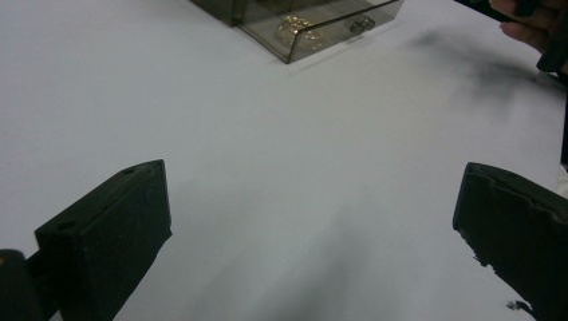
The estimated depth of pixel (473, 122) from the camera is 26.2 centimetres.
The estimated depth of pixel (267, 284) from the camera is 13.0 centimetres.
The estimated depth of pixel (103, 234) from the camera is 6.1 centimetres.
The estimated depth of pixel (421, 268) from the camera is 15.2 centimetres.
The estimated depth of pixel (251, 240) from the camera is 14.2 centimetres.
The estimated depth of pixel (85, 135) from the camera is 15.9 centimetres.
